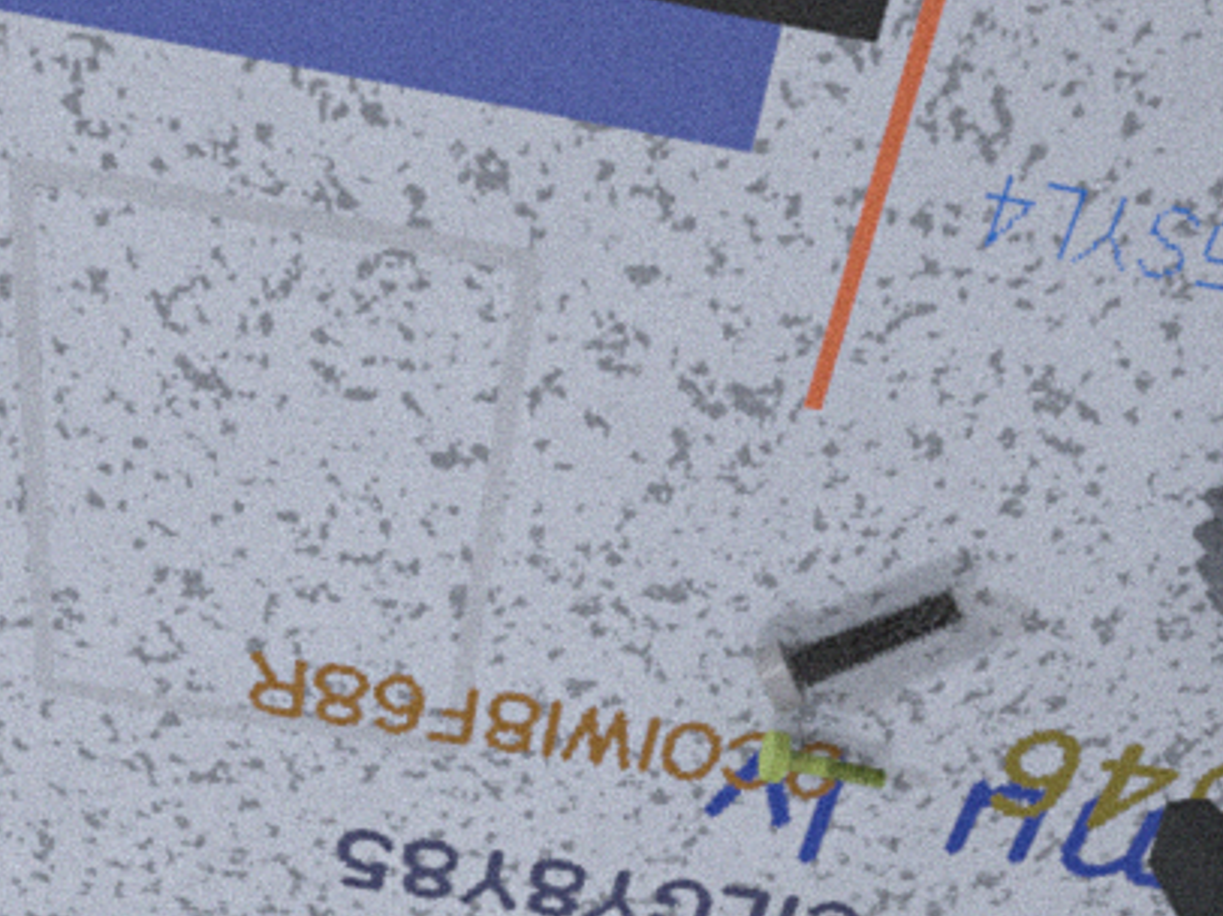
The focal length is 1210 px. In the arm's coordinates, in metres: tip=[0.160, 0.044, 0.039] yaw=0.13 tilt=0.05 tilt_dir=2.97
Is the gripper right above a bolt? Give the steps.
Bolt: pixel (847, 649)
Where the gripper would land: (583, 369)
Gap right in the image ≈ 0.045 m
Gap up in the image ≈ -0.047 m
Image right, in the arm's axes = (cos(yaw), sin(yaw)) = (cos(0.13), sin(0.13)) = (0.992, 0.130)
Image up, in the arm's axes = (-sin(yaw), cos(yaw)) = (-0.130, 0.992)
Move = gap right * image right + gap up * image up = 0.045 * (0.992, 0.130) + (-0.047) * (-0.130, 0.992) = (0.051, -0.041) m
Target = tip + move = (0.160, 0.044) + (0.051, -0.041) = (0.211, 0.003) m
Distance to move = sqrt(0.051^2 + (-0.041)^2) = 0.065 m
Lined up (within 0.02 m)? 0.065 >= 0.02, so no
